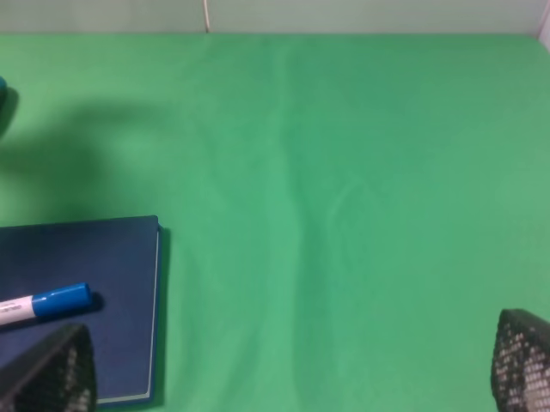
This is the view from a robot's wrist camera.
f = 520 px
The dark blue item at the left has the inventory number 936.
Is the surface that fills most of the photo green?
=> Yes, most of the photo is filled by a green surface.
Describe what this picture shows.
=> A green surface with a dark blue, book-like item at the left, a white and blue marker lying on it, and dark gripper tips at the lower corners.
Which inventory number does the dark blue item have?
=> Number 936
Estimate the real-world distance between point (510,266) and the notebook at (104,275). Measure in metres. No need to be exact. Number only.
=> 0.34
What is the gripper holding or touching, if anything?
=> The gripper does not appear to be holding anything.
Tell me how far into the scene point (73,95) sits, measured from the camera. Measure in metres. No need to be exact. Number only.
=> 0.61
